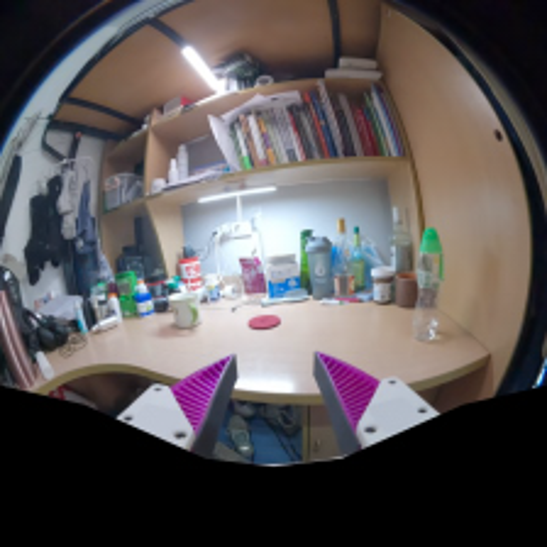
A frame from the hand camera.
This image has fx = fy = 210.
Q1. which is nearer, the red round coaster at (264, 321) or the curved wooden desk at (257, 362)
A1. curved wooden desk

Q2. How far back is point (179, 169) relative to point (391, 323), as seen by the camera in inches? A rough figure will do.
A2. 13

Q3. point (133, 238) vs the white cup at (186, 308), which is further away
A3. point (133, 238)

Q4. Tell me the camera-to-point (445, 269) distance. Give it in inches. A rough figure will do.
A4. 17

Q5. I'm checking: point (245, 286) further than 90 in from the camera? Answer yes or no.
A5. No

